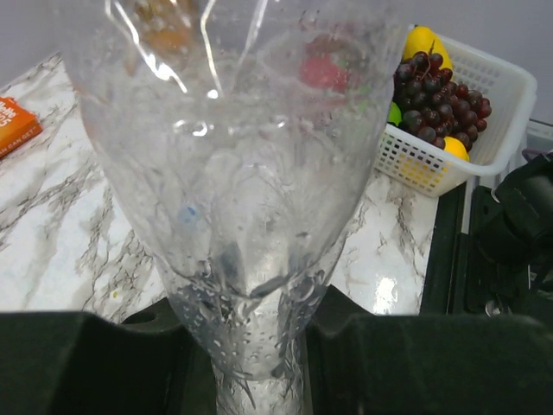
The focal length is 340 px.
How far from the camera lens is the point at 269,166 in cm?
6.8

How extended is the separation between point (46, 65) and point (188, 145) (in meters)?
0.703

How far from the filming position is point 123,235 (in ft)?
1.361

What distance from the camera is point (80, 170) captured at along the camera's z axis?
1.529 feet

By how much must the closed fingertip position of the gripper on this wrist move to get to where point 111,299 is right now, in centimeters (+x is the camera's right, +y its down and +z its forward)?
(-17.9, 7.8, 22.1)

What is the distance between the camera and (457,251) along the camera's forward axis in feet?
1.432

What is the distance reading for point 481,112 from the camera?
0.493 meters

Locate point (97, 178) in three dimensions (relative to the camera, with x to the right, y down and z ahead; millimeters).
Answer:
(-249, -45, 461)

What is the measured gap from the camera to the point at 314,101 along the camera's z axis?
0.069m

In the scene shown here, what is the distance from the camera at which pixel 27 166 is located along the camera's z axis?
46.5 cm

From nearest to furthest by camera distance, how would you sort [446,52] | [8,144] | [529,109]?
[529,109]
[8,144]
[446,52]

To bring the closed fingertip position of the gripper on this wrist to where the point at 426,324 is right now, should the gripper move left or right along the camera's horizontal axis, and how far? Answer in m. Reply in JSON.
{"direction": "right", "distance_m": 0.021}

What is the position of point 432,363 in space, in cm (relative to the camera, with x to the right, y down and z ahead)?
(1.4, 1.4, 3.1)

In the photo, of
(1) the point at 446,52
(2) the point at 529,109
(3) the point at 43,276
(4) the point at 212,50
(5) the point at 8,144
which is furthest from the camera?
(1) the point at 446,52

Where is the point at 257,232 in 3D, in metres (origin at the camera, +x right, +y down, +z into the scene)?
(-0.004, 0.004, 0.071)

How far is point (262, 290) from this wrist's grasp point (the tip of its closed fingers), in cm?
7.5

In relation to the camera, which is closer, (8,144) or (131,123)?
(131,123)

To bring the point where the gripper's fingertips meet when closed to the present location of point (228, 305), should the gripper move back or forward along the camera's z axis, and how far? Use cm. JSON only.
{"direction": "back", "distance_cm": 7.5}

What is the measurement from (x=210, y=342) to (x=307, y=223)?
0.037m

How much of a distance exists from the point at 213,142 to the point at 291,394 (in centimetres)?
6.7

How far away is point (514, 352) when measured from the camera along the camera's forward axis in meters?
0.032

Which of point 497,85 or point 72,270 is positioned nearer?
point 72,270

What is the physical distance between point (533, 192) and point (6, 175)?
2.069ft

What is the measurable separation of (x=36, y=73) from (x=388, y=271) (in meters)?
0.654

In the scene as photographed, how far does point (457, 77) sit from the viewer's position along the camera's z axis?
0.541 meters

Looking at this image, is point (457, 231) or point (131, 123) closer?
point (131, 123)

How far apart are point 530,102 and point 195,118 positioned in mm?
531
